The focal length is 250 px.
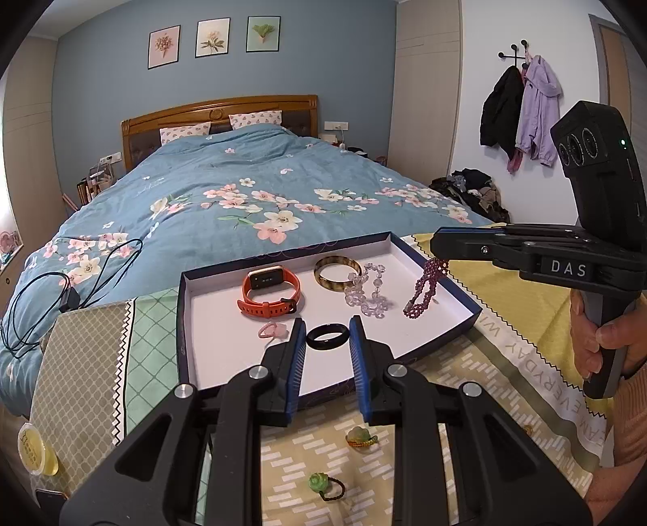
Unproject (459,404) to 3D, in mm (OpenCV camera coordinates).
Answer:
(42, 45, 61)

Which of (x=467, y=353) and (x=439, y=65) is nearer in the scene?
(x=467, y=353)

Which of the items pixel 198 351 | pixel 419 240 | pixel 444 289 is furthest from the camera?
pixel 419 240

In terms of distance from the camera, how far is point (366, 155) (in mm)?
2244

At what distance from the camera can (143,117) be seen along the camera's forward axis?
4.679 feet

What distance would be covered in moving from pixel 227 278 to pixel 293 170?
942mm

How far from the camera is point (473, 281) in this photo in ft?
1.07

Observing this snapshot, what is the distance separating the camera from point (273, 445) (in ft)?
0.48

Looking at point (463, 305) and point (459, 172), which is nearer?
point (463, 305)

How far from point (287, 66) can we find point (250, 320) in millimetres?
2350

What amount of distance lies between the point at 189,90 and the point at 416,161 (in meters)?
2.22

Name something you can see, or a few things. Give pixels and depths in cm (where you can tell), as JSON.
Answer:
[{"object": "shallow white-lined box", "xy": [210, 311], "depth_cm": 25.6}, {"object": "amber bangle", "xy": [337, 272]}, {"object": "yellow round container", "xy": [34, 449]}, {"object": "pink ring", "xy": [271, 330]}, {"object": "black bangle", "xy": [327, 336]}, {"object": "purple bead bracelet", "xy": [425, 289]}]

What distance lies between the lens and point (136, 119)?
1.41 m

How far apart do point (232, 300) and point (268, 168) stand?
102.0cm

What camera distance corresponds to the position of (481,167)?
153.5 centimetres

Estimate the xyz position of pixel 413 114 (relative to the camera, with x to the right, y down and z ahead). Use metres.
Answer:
(0.857, -1.431, 2.024)

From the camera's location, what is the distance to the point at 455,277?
1.087 ft

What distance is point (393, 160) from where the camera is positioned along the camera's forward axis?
2.53 metres
